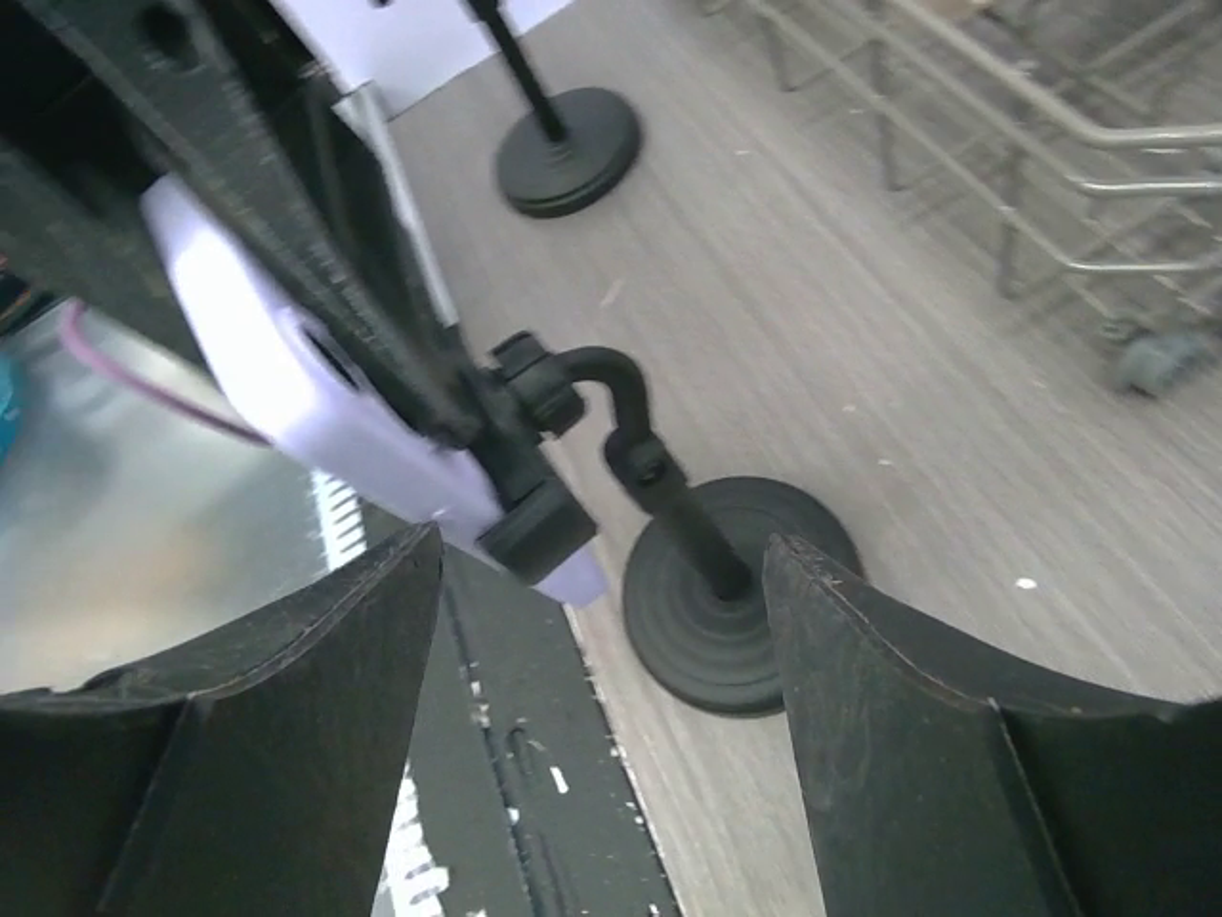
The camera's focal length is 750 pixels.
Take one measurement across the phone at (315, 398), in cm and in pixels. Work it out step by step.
Real size ~ 8.6 cm
Opposite edges: (156, 247), (487, 561)
Apparent size = sqrt((487 - 156)**2 + (561 - 247)**2) = 456 px
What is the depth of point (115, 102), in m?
0.131
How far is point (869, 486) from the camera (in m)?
0.351
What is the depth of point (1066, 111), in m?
0.218
